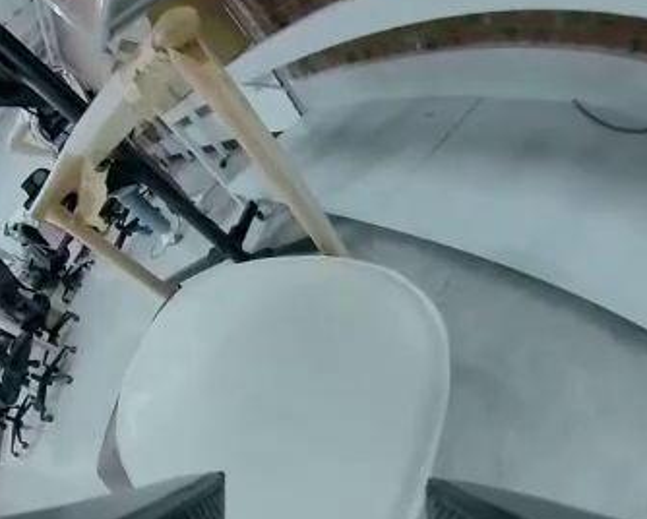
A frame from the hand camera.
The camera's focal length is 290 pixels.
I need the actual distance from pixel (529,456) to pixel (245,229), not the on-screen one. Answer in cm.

122.7 cm

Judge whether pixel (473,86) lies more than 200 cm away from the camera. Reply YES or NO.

NO

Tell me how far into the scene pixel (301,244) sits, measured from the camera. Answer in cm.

93.2 cm

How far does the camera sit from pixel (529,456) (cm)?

38.2 cm

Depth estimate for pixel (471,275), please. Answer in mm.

693 mm

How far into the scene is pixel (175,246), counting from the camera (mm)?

1858 mm

